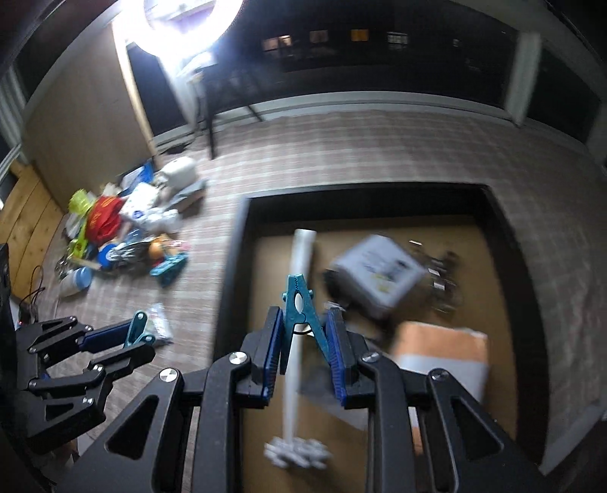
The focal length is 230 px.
**Question:** How far back from the lens is the point at (320, 130)? Tell me briefly.
**Answer:** Maybe 40.1 centimeters.

**Question:** What's the z-distance of the point at (239, 332) from the camera? Tell me briefly.
**Answer:** Depth: 20.9 centimeters.

**Question:** Which one is more in the foreground, the point at (156, 302) or the point at (259, 380)? Tell me briefly.
**Answer:** The closer one is the point at (259, 380).

**Question:** Is it the case that the point at (275, 441) lies farther from the camera than the point at (202, 300)?
**Answer:** nope

**Question:** What depth does the camera see the point at (430, 146) at? Tell me briefly.
**Answer:** That's 34.3 centimeters.

**Question:** Give the 3D distance separating the point at (202, 300) and the point at (320, 130). Tell me briefly.
**Answer:** Approximately 35.7 centimeters.

